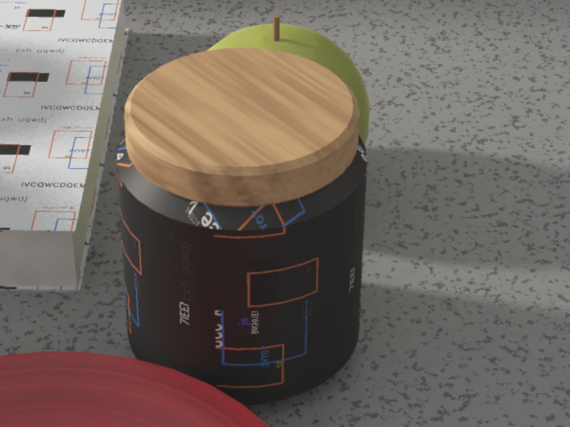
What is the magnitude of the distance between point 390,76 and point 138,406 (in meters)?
0.249

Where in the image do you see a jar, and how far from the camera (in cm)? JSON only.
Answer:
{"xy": [243, 221], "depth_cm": 49.9}

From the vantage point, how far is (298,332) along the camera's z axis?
20.83 inches

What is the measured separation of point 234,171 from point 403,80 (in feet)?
0.799

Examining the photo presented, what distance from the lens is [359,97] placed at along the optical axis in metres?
0.617

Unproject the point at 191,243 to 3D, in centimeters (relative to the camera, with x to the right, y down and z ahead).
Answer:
(-2.9, 0.9, 50.5)

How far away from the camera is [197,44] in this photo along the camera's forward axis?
29.32 inches

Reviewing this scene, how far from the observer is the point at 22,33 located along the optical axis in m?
0.695

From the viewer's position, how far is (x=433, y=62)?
2.405 ft

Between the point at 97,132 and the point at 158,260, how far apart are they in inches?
5.83

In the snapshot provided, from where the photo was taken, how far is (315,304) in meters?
0.527

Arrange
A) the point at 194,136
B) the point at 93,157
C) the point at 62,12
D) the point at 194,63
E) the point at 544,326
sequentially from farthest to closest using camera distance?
the point at 62,12 > the point at 93,157 > the point at 544,326 > the point at 194,63 > the point at 194,136

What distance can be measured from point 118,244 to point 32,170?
0.043 m

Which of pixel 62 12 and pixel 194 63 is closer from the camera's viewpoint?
pixel 194 63

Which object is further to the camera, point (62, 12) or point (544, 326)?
point (62, 12)

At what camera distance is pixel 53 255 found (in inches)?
23.26

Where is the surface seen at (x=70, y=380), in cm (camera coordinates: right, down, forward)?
(-7.1, 5.5, 53.7)

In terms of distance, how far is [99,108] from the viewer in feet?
2.123
